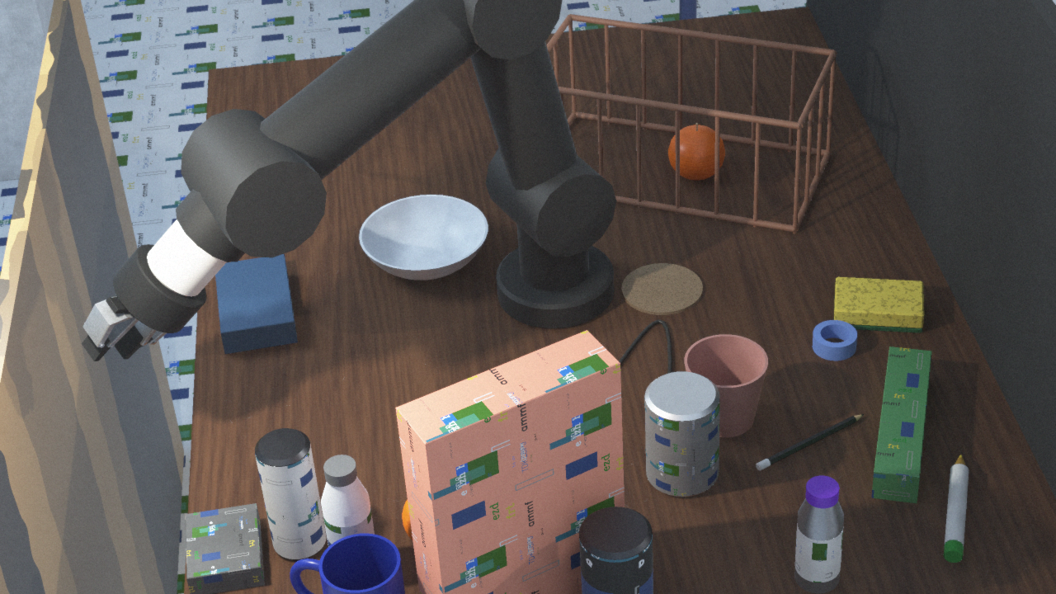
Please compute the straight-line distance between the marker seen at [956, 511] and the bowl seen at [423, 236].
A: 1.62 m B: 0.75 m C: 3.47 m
B
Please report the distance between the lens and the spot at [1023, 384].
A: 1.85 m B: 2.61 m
A
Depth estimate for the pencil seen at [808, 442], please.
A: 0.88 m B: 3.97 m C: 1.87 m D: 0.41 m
C
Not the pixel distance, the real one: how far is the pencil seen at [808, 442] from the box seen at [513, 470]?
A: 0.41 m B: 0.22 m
A
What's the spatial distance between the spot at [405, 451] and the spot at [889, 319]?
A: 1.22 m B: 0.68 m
B
